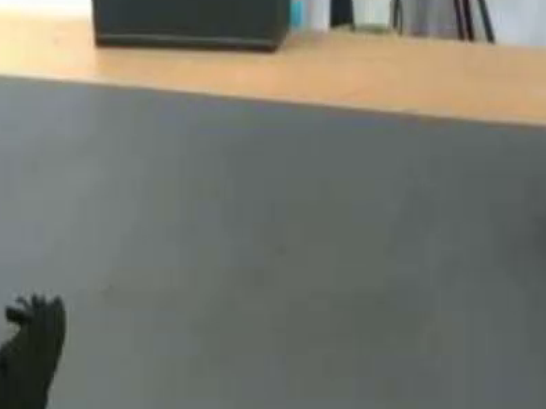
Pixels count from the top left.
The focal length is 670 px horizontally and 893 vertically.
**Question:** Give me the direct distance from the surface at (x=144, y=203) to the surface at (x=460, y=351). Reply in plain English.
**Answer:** The estimated distance from the surface at (x=460, y=351) to the surface at (x=144, y=203) is 230 millimeters.

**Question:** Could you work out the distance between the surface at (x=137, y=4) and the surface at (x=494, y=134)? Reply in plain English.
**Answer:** The straight-line distance between the surface at (x=137, y=4) and the surface at (x=494, y=134) is 400 millimeters.

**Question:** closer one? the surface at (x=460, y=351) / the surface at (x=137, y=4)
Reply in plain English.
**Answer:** Out of the surface at (x=460, y=351) and the surface at (x=137, y=4), closest to the camera is the surface at (x=460, y=351).

